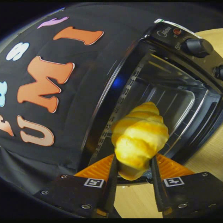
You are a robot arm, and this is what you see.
Relative to the camera, point x=39, y=130 sits at a depth of 694 mm.
Between point x=101, y=45 and point x=41, y=139, the object deeper in the scene is point x=41, y=139.
Point x=34, y=111 lies at roughly 632 mm from the camera.
Point x=39, y=121 has a depth from the camera of 665 mm.
Relative to the camera, point x=44, y=70 sits at a depth of 553 mm.
